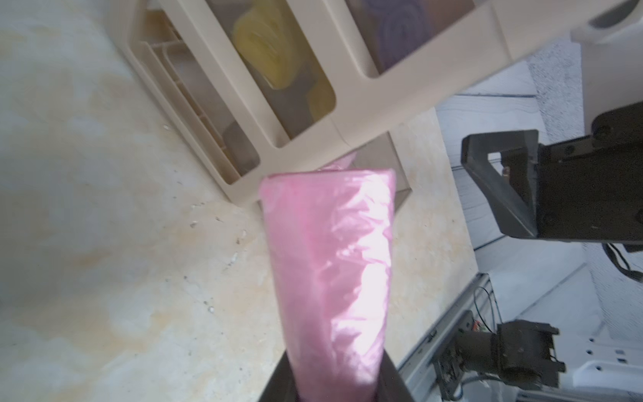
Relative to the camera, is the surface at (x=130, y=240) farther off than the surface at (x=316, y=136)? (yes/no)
Yes.
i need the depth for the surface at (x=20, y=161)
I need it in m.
Along the camera's viewing axis, the surface at (x=20, y=161) is 0.153m out.
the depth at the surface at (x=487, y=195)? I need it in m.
Seen from the camera, the surface at (x=487, y=195) lies at a depth of 0.140m.
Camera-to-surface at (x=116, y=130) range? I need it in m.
The z-distance from the camera to the surface at (x=116, y=130) is 0.189m.
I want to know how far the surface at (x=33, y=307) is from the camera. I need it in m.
From where the picture was taken, the surface at (x=33, y=307) is about 0.143m away.
